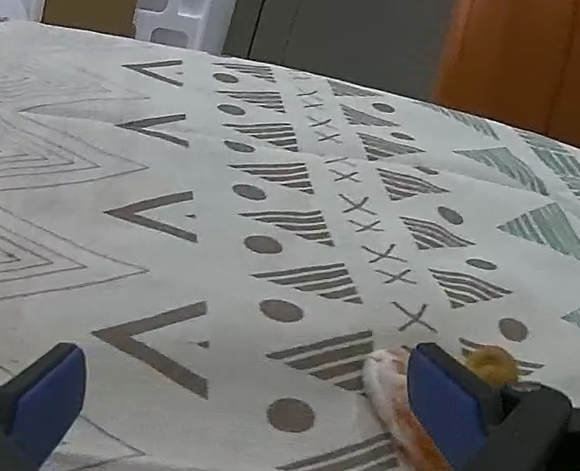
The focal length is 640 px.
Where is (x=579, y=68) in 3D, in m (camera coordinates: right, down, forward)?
(0.415, -0.232, 0.811)

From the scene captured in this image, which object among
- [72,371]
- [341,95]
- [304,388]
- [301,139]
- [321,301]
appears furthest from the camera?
[341,95]

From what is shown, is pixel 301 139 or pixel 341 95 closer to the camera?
pixel 301 139

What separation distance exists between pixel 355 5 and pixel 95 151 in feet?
4.866

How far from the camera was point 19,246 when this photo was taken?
0.827 feet

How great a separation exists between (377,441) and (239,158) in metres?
0.191

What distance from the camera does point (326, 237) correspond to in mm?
325

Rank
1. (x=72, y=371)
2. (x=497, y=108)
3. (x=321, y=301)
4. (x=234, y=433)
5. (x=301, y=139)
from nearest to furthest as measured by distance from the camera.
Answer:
(x=72, y=371)
(x=234, y=433)
(x=321, y=301)
(x=301, y=139)
(x=497, y=108)

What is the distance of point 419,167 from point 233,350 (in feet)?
0.740

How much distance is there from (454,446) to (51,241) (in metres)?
0.202

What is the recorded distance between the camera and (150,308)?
0.804ft

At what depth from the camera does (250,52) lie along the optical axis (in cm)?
170.8

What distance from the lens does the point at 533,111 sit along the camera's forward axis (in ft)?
2.627

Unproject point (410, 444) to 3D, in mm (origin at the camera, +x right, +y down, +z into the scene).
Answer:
(46, 79, 227)

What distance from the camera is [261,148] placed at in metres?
0.381

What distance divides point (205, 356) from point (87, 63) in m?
0.266

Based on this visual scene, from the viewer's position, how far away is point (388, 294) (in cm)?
29.4

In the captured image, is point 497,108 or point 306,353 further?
point 497,108

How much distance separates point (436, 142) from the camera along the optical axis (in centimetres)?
46.0

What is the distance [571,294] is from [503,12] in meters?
0.474

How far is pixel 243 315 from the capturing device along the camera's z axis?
0.840 ft

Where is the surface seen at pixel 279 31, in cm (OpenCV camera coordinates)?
(-2.5, -56.1, 168.3)

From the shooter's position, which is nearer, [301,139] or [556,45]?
[301,139]
